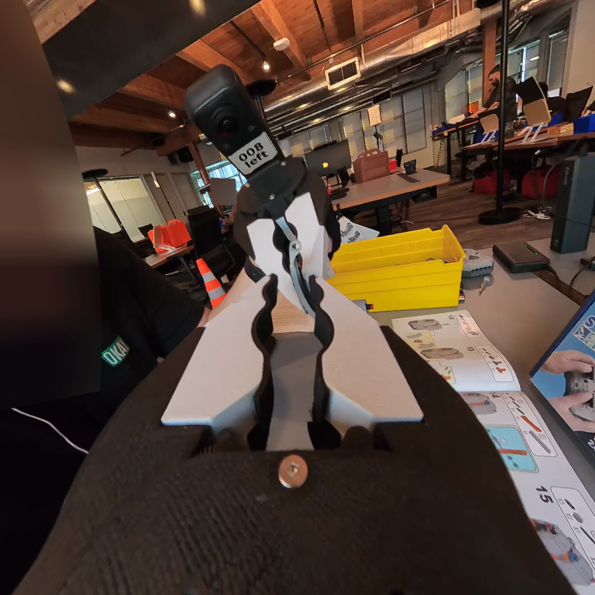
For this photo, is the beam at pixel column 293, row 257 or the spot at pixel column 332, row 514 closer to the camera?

the spot at pixel column 332, row 514

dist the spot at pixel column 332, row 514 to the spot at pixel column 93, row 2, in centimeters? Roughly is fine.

398 cm

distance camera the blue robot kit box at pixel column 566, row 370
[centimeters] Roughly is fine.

23 cm

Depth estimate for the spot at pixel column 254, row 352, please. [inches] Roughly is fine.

3 in

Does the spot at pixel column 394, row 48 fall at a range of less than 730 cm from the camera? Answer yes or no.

yes

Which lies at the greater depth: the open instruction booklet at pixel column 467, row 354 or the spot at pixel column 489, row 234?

the spot at pixel column 489, row 234

